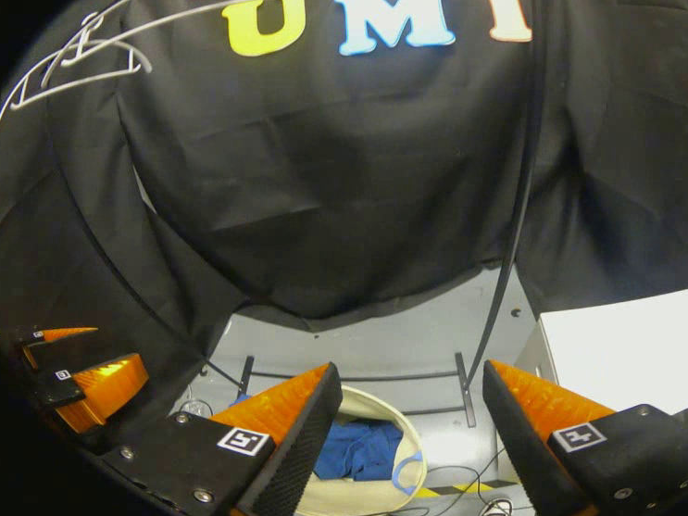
Could you estimate how far point (x=583, y=111) is from the camera, in meters? Tell me briefly.
Roughly 0.62m from the viewpoint.

Could you estimate how far point (x=238, y=377) is from the camera, in meters? Tell me briefly.
Roughly 1.31m from the viewpoint.

Could you estimate how far point (x=512, y=298) is from the camera, in meters? Tell me briefly.
Roughly 1.20m from the viewpoint.

Could you estimate how far point (x=385, y=326) is from the camera, in meters? Tell me briefly.
Roughly 1.32m from the viewpoint.

